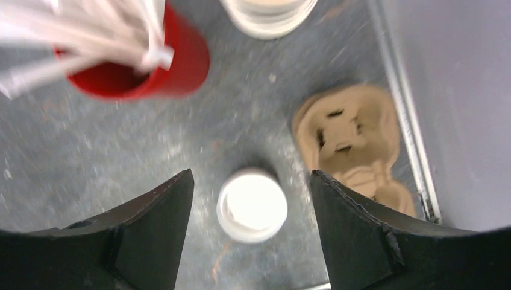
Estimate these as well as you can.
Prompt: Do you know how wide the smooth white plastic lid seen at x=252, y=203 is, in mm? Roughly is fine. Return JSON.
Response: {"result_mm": 95}

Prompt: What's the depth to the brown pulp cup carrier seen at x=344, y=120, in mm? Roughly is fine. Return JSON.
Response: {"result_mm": 323}

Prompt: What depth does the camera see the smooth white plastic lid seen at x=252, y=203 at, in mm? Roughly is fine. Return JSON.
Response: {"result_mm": 346}

